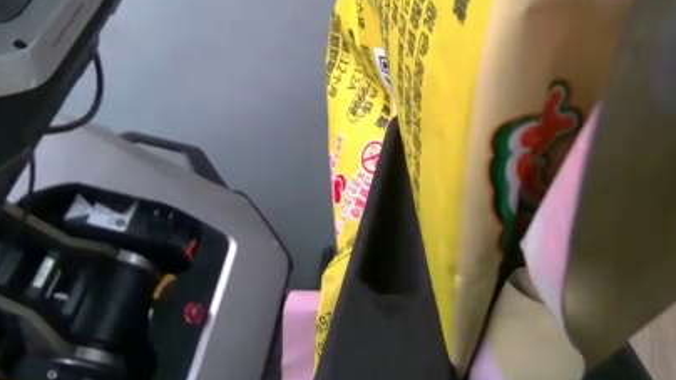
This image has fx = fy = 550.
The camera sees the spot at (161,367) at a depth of 775 millimeters.
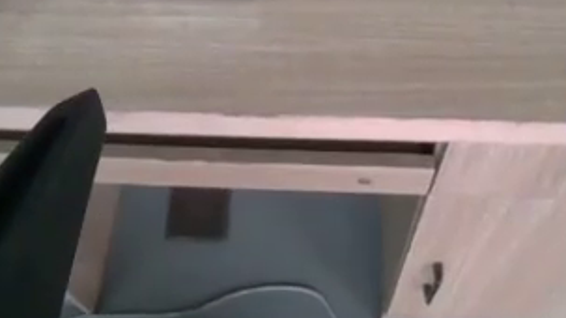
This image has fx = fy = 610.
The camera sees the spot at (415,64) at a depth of 418 millimeters.
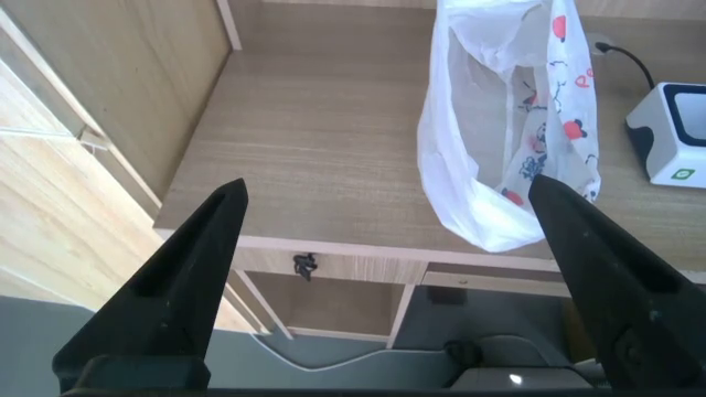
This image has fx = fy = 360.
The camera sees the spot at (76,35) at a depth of 304 millimeters.
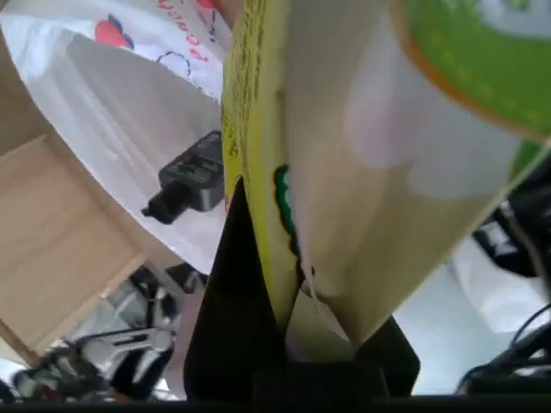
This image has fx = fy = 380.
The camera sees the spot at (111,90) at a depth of 403 millimeters.
